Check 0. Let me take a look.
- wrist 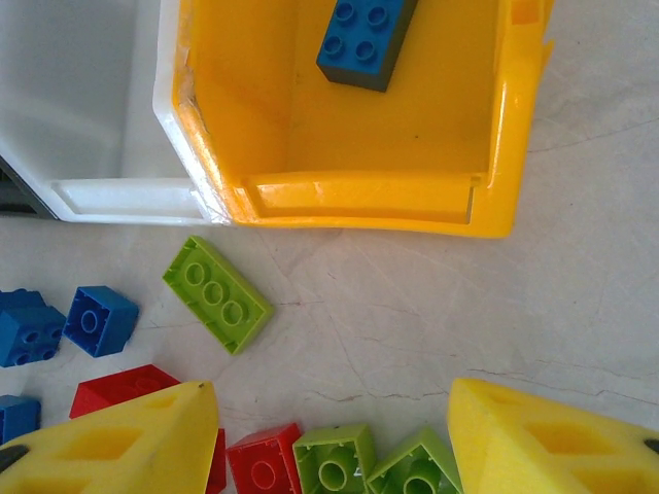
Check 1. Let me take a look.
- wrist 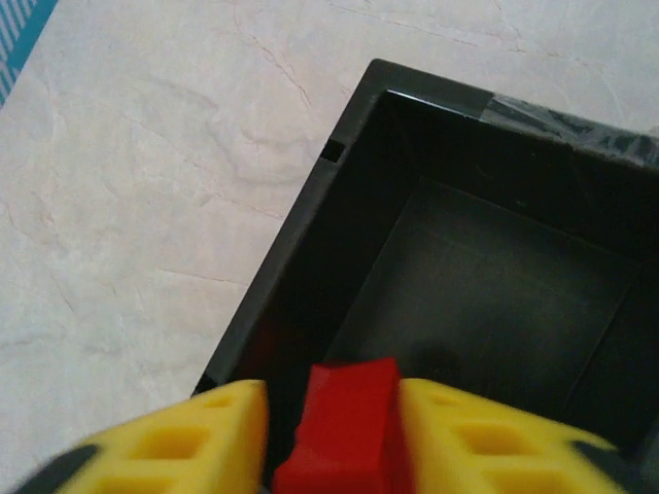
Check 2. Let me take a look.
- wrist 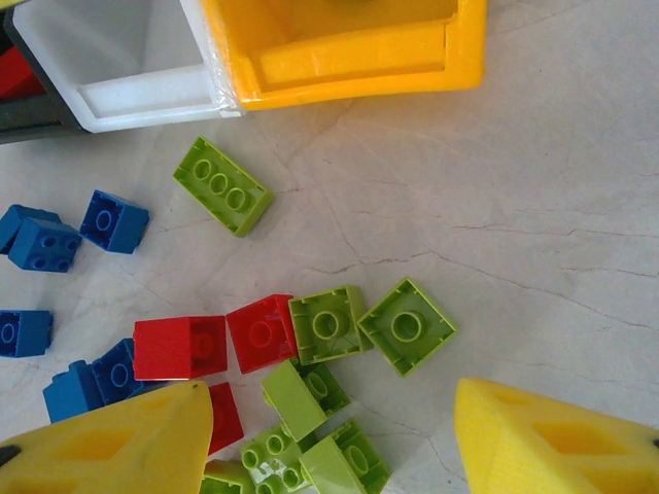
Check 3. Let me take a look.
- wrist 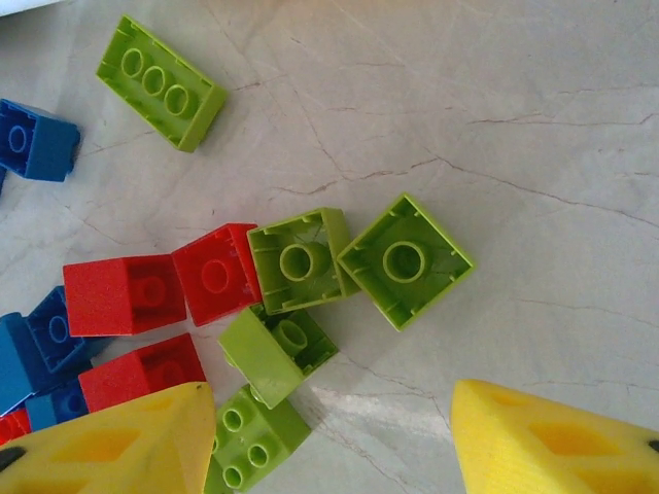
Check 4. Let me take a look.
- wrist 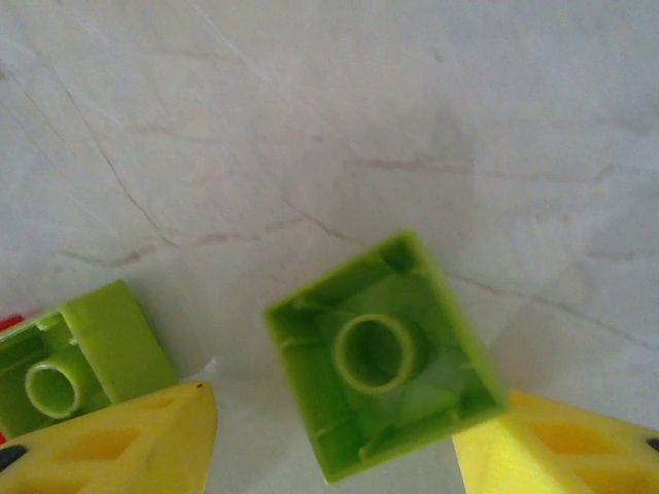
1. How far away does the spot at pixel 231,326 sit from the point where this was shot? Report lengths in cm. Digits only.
10.0
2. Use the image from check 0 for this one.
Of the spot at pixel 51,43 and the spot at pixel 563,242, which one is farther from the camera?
spot at pixel 51,43
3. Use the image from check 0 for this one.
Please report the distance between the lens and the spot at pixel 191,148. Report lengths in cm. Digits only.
16.1
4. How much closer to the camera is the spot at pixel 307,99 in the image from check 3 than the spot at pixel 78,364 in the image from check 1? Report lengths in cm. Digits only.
10.5
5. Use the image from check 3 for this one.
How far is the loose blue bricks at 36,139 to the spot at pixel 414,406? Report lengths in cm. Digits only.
20.8
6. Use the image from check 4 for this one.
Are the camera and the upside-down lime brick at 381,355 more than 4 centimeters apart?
yes
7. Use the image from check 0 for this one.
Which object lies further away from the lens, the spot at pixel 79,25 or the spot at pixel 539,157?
spot at pixel 79,25
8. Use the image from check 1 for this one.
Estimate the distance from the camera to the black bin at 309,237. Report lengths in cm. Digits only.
13.6
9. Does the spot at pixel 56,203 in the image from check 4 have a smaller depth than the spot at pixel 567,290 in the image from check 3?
yes
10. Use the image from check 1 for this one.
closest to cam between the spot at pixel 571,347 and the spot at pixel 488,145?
spot at pixel 488,145
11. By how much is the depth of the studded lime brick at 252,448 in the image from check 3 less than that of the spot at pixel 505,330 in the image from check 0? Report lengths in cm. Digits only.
2.6
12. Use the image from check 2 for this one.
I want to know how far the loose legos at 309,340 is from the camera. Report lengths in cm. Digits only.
19.7
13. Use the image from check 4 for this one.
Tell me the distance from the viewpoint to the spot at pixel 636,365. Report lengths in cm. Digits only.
8.4
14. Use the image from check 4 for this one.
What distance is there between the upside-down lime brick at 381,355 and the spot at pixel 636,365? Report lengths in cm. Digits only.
5.5
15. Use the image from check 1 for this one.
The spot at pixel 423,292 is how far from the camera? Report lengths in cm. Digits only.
18.9
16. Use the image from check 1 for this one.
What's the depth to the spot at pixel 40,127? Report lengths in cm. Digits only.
33.1
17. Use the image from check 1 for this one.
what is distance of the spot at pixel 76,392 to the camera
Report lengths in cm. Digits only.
26.2
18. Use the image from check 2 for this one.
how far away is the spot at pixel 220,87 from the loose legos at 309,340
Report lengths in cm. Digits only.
13.6
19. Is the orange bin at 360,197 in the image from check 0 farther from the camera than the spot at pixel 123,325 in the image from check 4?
yes
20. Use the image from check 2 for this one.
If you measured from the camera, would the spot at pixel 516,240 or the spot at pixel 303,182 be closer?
spot at pixel 516,240
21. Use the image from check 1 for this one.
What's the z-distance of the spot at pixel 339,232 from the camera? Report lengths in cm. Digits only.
15.2
